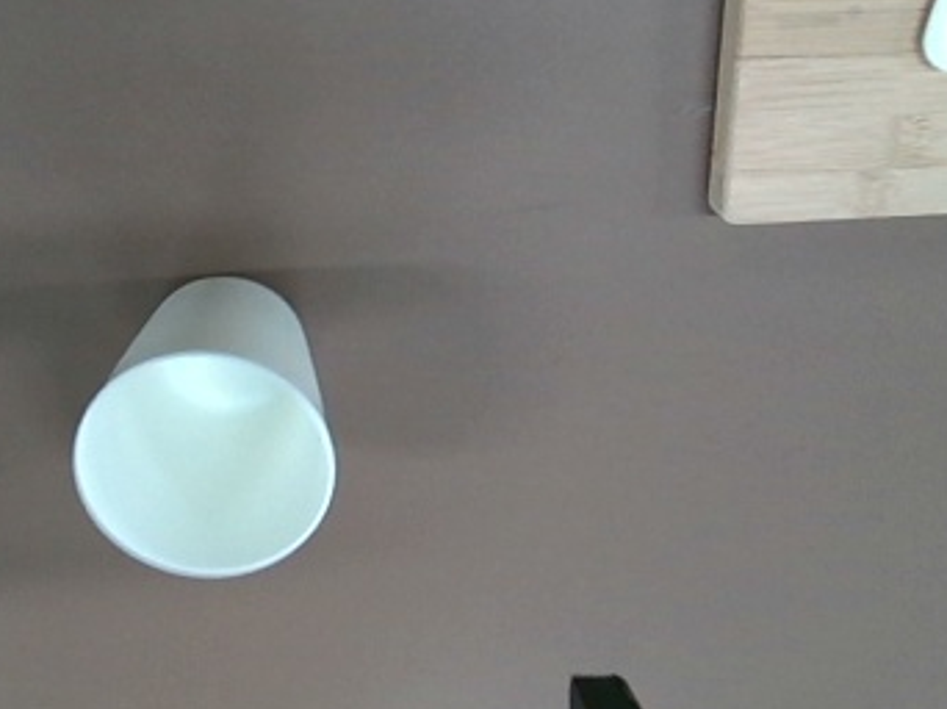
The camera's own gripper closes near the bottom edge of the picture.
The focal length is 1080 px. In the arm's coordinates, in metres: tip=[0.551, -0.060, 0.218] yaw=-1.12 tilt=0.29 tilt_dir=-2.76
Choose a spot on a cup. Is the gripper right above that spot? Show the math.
Cup: at (203, 455)
Spot straight below the gripper: (299, 224)
Gap right in the image: about -0.034 m
Gap up in the image: about -0.077 m
Image right, in the arm's axes = (cos(yaw), sin(yaw)) = (cos(-1.12), sin(-1.12)) = (0.436, -0.900)
Image up, in the arm's axes = (-sin(yaw), cos(yaw)) = (0.900, 0.436)
Move = gap right * image right + gap up * image up = -0.034 * (0.436, -0.900) + (-0.077) * (0.900, 0.436) = (-0.084, -0.003) m
New position = tip + move = (0.551, -0.060) + (-0.084, -0.003) = (0.467, -0.063) m
Length of the move = sqrt((-0.084)^2 + (-0.003)^2) = 0.084 m
Lined up (within 0.02 m)? 0.084 >= 0.02, so no
